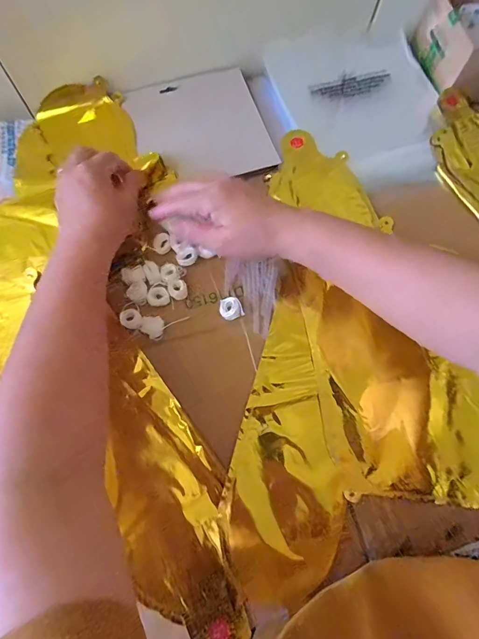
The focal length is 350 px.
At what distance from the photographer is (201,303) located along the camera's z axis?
36.6 cm

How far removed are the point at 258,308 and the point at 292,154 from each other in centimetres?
19.8

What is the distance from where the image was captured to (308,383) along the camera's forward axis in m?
0.346

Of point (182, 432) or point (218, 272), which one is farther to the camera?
point (218, 272)

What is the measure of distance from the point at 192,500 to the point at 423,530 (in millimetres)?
210

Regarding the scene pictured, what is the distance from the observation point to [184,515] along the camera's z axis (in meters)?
0.306

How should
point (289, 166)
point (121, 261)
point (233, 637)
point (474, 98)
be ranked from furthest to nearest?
point (474, 98)
point (289, 166)
point (121, 261)
point (233, 637)

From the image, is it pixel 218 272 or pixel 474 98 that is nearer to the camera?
pixel 218 272

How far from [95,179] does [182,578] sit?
362mm

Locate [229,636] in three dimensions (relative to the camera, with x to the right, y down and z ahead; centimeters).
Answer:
(-0.8, 25.3, 27.7)

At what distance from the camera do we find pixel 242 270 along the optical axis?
375 mm

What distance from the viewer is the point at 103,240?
0.332 m

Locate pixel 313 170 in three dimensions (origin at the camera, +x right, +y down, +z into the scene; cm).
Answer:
(8.8, -17.8, 41.5)

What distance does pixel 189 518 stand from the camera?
0.307 m

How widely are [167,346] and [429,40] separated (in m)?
0.542

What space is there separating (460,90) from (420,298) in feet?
1.184

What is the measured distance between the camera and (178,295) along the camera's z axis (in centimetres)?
36.1

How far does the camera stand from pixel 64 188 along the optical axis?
324mm

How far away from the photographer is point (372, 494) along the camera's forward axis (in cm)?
32.1

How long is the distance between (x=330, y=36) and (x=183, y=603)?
2.348ft

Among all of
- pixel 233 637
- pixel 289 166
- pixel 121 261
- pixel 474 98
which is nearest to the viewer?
pixel 233 637

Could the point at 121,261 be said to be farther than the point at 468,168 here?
No

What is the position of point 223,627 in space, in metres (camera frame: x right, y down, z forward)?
(-0.013, 0.248, 0.280)
